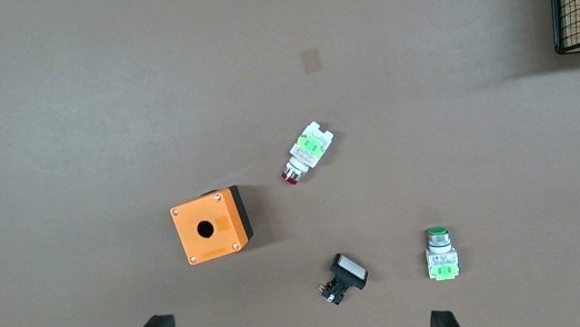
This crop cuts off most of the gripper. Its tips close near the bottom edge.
the orange box near (212, 224) side-to-side offset from the fingertips = Left 14 centimetres
